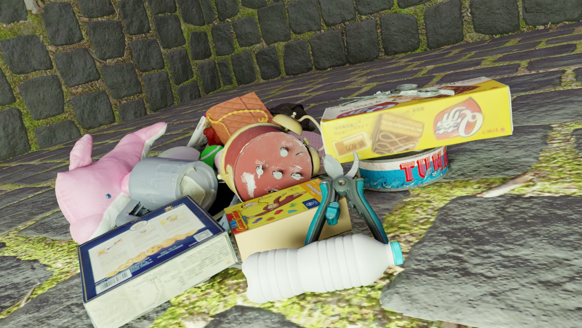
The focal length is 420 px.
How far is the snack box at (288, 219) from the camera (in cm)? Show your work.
Endpoints: (233, 236), (346, 199)
Physical span ≈ 13.9 cm
Span in the image = √((346 - 233)² + (236 - 199)²) = 119 px
Distance from the camera = focal length × physical span / span in the image = 420 × 13.9 / 119 = 49.1 cm
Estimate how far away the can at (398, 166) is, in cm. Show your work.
Endpoints: (359, 175), (448, 161)
Physical span ≈ 12.7 cm
Span in the image = √((448 - 359)² + (175 - 161)²) = 90 px
Distance from the camera = focal length × physical span / span in the image = 420 × 12.7 / 90 = 59.3 cm
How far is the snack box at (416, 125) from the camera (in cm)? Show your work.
Endpoints: (321, 134), (511, 103)
Physical span ≈ 26.2 cm
Span in the image = √((511 - 321)² + (134 - 103)²) = 193 px
Distance from the camera = focal length × physical span / span in the image = 420 × 26.2 / 193 = 57.0 cm
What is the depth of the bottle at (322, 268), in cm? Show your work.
Endpoints: (246, 279), (402, 253)
Physical span ≈ 13.8 cm
Span in the image = √((402 - 246)² + (279 - 253)²) = 158 px
Distance from the camera = focal length × physical span / span in the image = 420 × 13.8 / 158 = 36.7 cm
